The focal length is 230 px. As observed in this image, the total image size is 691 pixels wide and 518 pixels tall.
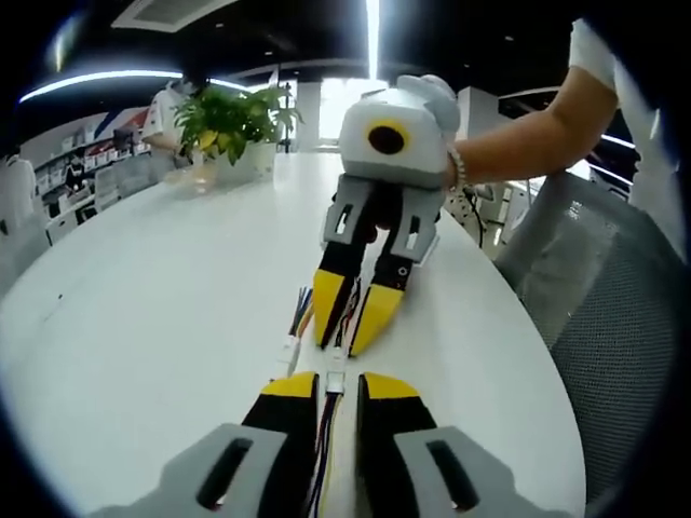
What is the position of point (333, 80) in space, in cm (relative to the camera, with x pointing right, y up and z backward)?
(-24.9, 444.6, -406.4)

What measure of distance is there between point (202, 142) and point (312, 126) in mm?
5239

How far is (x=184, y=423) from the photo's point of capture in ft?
0.275

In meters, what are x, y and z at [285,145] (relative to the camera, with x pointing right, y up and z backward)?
(-0.567, 1.197, -1.952)

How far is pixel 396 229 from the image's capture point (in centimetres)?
15.4

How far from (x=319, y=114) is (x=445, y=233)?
5.576 meters

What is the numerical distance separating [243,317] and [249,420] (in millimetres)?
115

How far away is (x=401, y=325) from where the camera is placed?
0.554 ft

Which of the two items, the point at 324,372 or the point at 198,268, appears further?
the point at 198,268

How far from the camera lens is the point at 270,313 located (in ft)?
0.565

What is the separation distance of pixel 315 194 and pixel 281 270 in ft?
0.978

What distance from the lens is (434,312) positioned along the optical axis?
0.182m

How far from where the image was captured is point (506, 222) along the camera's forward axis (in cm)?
241.9

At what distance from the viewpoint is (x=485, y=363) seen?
0.441 ft

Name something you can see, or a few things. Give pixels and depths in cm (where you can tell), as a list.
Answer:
- potted plant (232,124): 46.6 cm
- round white table (140,324)
- grey mesh chair (605,313)

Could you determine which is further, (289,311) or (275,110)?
(275,110)

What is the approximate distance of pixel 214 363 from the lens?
0.413 feet

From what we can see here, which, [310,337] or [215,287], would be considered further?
[215,287]
